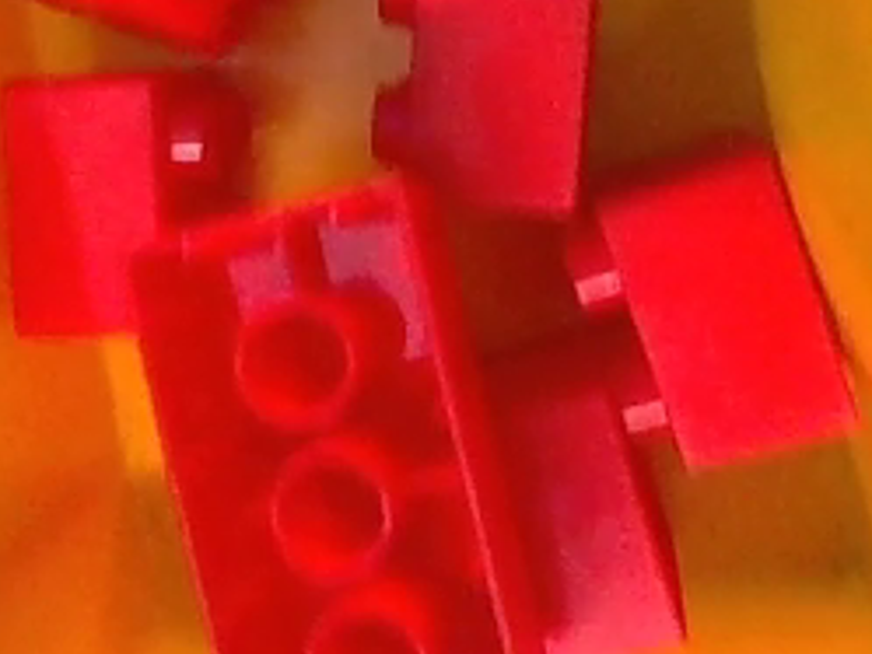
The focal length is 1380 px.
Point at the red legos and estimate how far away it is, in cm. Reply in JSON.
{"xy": [344, 494], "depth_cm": 14.2}
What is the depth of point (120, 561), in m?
0.194
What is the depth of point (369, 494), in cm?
14.1
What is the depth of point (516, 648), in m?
0.135
